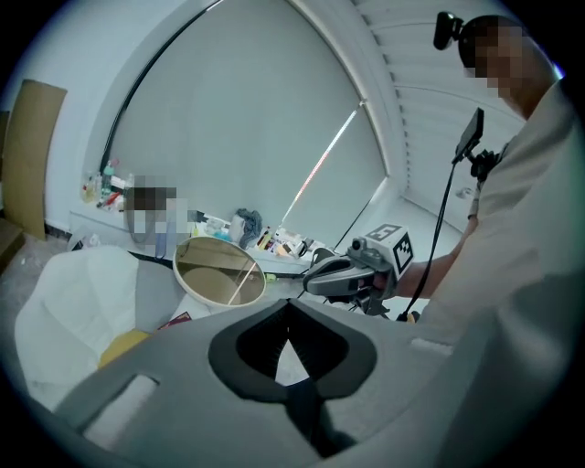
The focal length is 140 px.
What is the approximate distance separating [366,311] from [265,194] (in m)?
1.272

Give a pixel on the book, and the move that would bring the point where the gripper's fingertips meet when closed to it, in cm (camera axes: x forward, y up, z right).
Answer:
(176,320), offset (33.4, -33.3, -51.6)

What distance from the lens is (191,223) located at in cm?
91.3

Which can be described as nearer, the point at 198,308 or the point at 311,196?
the point at 198,308

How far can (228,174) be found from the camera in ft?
3.360

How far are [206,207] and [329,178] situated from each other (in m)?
1.441

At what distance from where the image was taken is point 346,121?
1.347 metres

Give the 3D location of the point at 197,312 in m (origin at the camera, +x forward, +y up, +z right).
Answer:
(0.524, -0.373, -0.441)

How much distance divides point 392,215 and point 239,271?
3814mm

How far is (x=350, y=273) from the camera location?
0.660 feet

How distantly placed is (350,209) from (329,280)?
7.613 ft

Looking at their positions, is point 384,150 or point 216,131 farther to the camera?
point 384,150

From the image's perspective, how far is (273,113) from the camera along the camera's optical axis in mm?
950

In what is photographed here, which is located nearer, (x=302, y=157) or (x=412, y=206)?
(x=302, y=157)

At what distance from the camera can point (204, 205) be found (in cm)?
103.6

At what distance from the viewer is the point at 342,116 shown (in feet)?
4.213

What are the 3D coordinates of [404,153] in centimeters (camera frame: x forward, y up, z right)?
(200.3, 155.0, 217.6)

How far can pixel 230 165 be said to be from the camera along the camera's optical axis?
100.3 centimetres
